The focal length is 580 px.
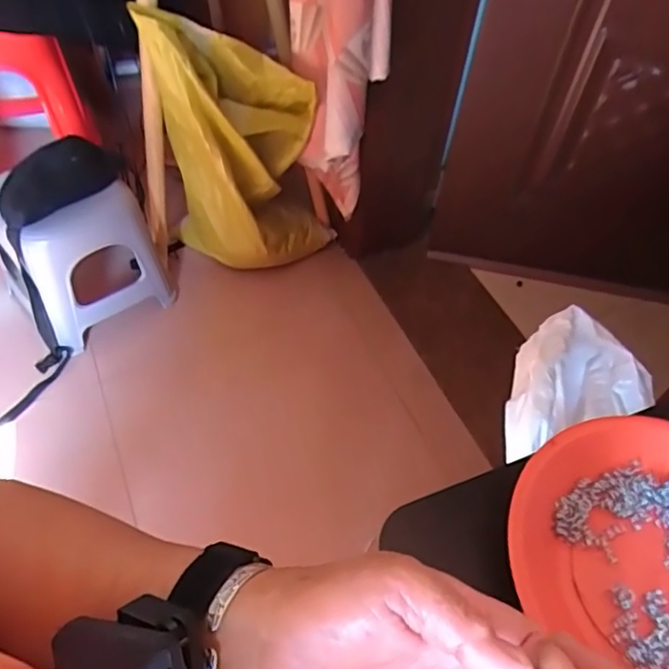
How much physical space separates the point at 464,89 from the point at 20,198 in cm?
98.9

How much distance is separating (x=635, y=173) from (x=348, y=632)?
1375 mm

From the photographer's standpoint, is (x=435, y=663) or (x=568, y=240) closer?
(x=435, y=663)

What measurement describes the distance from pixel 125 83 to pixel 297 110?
3.528 ft

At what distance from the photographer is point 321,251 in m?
1.58

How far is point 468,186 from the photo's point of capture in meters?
1.46

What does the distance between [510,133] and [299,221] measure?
54.1 centimetres

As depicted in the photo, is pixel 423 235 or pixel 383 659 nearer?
pixel 383 659

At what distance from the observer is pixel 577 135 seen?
4.147 ft

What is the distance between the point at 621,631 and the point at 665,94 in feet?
3.88

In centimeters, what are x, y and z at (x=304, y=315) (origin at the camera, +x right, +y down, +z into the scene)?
(-7.3, -4.6, 143.3)

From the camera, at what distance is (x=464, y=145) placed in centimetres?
140.2

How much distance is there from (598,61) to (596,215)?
39.0cm

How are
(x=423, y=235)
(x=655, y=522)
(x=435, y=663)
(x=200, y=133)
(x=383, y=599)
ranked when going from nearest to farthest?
(x=383, y=599)
(x=435, y=663)
(x=655, y=522)
(x=200, y=133)
(x=423, y=235)

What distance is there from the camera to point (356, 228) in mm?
1561

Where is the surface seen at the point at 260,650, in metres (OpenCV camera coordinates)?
(-0.029, 0.125, 0.224)

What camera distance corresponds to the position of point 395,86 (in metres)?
1.16

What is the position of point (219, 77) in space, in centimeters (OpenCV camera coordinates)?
(-23.3, -52.1, 119.4)

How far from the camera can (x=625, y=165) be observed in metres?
1.30

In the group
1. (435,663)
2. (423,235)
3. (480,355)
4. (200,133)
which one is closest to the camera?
(435,663)

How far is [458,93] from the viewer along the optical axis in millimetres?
1289

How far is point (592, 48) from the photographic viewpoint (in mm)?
1110
